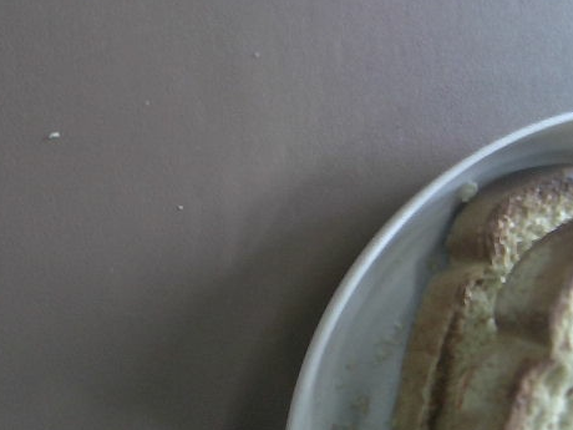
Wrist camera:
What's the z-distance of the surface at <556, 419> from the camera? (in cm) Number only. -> 13.8
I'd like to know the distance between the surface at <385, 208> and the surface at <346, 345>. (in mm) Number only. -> 41
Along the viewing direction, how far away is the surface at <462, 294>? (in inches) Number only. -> 6.2
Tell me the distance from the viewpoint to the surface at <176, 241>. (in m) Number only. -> 0.156
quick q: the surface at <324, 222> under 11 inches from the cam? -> yes
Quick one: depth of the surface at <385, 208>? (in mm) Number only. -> 174
